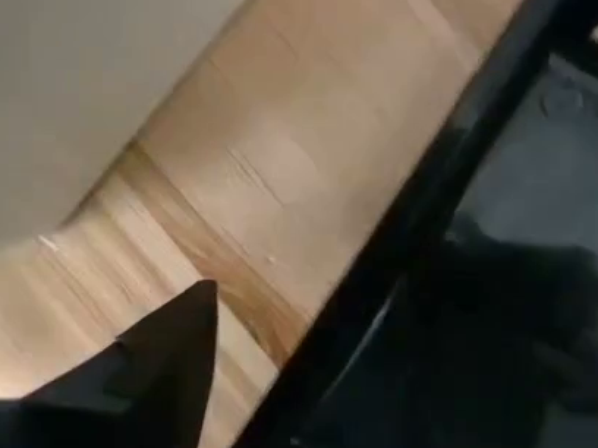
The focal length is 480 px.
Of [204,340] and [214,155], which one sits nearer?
[204,340]

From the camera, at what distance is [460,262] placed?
13.1cm

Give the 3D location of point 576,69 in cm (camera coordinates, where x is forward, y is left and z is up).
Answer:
(12.2, -6.9, 3.9)

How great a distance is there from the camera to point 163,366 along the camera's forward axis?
0.209 ft

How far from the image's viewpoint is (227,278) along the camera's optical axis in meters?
0.14

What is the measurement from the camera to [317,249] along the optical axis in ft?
0.45

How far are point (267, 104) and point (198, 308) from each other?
7.0 centimetres

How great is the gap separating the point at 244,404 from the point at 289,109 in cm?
8.9

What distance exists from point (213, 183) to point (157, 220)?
21mm

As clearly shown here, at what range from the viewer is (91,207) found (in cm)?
14.2

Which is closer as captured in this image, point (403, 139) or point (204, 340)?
point (204, 340)

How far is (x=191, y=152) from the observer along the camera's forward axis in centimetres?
13.8

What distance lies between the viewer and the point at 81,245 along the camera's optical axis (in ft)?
0.47

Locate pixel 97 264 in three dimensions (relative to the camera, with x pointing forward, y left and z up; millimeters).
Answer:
(143, 62, -12)

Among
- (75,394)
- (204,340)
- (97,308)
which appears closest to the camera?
(75,394)

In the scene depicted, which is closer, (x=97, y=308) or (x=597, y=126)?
(x=597, y=126)

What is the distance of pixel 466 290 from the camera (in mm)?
132

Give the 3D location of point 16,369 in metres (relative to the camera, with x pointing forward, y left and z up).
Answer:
(0.148, 0.092, -0.048)

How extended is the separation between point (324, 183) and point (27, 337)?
0.11 meters

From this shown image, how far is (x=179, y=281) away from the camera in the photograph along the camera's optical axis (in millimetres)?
141

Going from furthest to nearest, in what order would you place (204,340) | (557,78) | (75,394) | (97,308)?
(97,308), (557,78), (204,340), (75,394)

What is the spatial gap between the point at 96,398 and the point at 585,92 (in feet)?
0.42

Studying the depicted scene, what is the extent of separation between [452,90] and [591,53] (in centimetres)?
3.3
